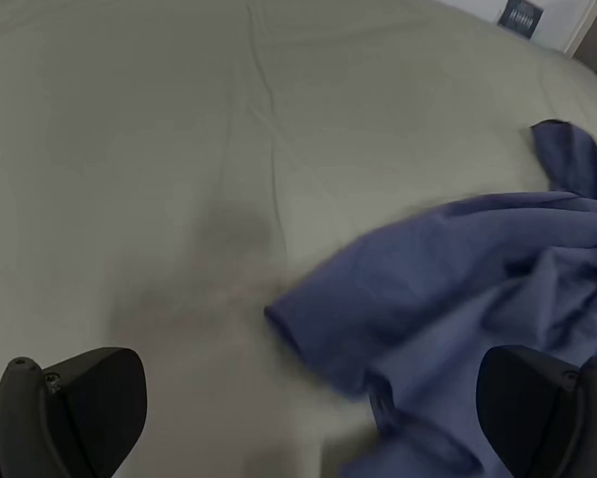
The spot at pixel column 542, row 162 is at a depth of 8.3 in.
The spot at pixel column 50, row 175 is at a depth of 5.5 in.
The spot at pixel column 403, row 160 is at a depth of 7.1 in.
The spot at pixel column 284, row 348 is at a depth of 4.9 in.
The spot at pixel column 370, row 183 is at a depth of 6.5 in.
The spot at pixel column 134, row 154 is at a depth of 6.0 in.
